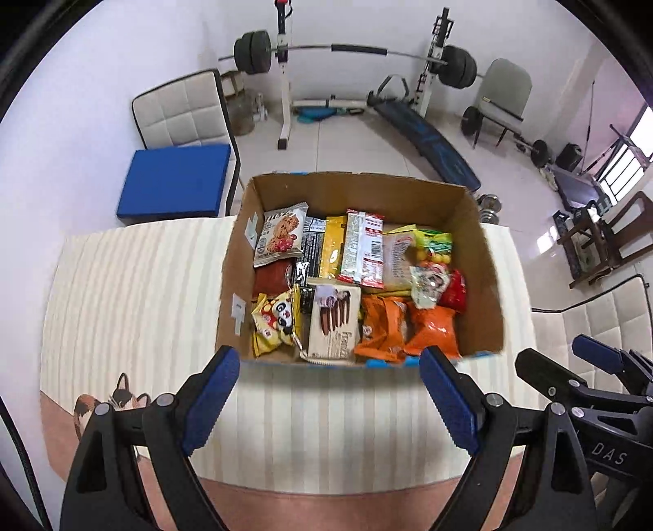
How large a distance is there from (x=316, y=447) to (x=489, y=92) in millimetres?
2334

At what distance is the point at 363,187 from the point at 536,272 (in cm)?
156.1

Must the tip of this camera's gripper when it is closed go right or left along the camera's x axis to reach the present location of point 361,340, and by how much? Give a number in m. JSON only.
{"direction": "right", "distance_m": 0.047}

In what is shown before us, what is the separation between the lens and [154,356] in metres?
0.34

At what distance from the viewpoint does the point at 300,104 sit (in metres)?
1.60

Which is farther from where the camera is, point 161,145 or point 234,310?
point 161,145

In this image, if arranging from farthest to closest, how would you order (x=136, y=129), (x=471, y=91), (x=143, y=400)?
(x=471, y=91) → (x=136, y=129) → (x=143, y=400)

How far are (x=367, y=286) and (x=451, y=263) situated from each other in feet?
0.53

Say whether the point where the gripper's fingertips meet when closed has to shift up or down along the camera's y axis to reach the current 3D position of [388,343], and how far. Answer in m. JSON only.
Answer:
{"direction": "down", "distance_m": 0.050}

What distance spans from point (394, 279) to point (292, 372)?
197 mm

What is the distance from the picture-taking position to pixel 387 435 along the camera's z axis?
0.30 m

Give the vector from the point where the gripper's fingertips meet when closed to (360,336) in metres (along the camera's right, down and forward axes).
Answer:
(0.046, 0.048, 0.212)

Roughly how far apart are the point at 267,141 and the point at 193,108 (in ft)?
3.21

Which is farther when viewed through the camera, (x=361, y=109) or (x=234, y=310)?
(x=361, y=109)

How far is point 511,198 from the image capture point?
143.4 centimetres

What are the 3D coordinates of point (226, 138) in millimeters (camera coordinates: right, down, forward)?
(-405, -557, 837)

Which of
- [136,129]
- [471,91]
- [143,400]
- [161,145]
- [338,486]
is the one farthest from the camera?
[471,91]

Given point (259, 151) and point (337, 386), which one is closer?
point (337, 386)

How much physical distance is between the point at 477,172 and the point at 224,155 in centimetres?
168.8

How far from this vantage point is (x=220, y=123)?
2.531 ft

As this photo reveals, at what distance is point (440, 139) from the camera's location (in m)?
1.36

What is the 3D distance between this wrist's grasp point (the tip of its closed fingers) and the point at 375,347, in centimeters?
19.7

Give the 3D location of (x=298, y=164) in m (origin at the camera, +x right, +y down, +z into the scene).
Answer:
(-0.188, -0.716, 1.479)

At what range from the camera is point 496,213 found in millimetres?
1365

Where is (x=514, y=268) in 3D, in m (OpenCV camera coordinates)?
(0.377, -0.017, 0.403)

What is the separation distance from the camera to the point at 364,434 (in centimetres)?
30.1

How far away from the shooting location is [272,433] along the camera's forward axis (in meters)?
0.30
